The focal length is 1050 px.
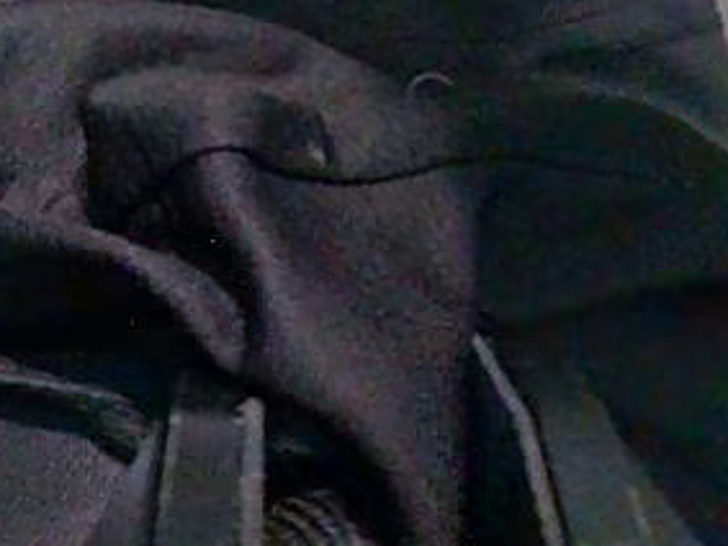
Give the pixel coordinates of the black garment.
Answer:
(70, 282)

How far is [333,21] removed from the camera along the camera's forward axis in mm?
148

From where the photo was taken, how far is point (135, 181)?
10.5 centimetres

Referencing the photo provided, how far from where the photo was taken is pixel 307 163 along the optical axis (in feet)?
0.34

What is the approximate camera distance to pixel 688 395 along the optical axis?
0.378ft

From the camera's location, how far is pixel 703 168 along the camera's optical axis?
124 millimetres

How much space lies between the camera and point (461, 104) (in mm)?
119

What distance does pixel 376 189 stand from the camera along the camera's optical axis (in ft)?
0.35

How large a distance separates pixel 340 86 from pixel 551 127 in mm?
24

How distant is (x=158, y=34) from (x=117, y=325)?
0.04m

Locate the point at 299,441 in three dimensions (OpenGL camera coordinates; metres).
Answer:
(-0.006, -0.015, -0.094)

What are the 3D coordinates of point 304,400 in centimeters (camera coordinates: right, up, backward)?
(-0.5, -1.1, -9.2)

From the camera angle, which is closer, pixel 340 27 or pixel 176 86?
pixel 176 86

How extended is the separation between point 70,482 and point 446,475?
3.5 cm

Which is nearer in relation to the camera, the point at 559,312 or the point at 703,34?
the point at 559,312

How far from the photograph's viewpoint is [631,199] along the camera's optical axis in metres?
0.12

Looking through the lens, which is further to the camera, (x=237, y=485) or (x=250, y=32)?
(x=250, y=32)

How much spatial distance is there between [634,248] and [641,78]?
0.04 meters
